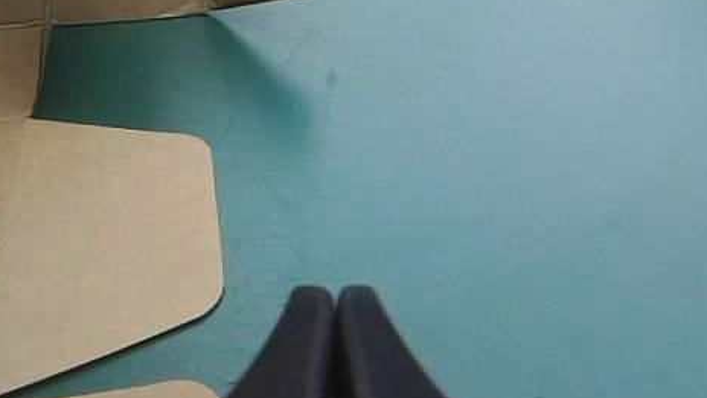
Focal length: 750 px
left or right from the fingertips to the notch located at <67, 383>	left
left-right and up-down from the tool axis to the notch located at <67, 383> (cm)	left 10.2, down 12.0
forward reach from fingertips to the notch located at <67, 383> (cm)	14.1
